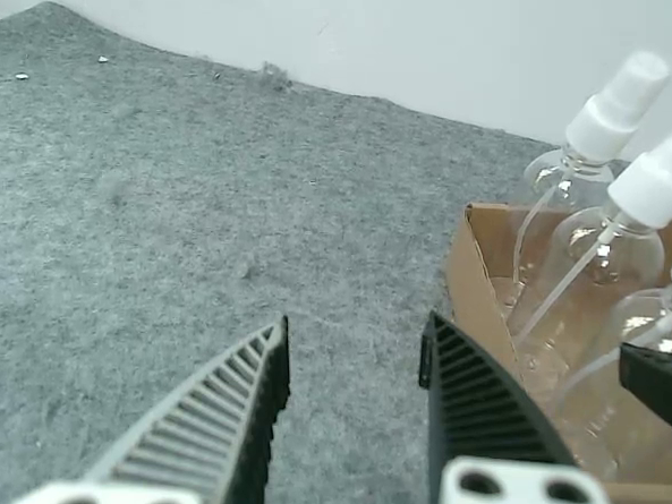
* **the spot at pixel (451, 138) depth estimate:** 0.432 metres
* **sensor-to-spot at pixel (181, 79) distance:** 0.458 metres
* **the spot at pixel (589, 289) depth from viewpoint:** 0.204 metres
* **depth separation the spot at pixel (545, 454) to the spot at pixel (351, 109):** 0.371 metres
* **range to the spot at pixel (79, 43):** 0.478 metres
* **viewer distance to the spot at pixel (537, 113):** 0.436 metres
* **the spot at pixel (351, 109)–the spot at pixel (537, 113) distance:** 0.160 metres
